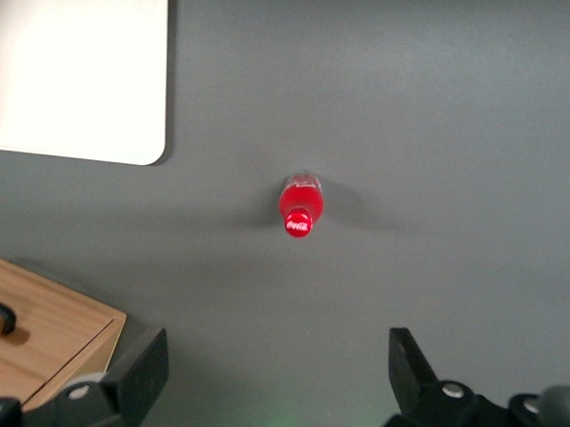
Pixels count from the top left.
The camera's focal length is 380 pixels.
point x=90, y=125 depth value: 54.3 cm.
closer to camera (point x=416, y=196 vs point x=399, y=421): Point x=399, y=421.
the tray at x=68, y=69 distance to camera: 52.6 cm.
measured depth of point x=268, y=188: 54.9 cm.
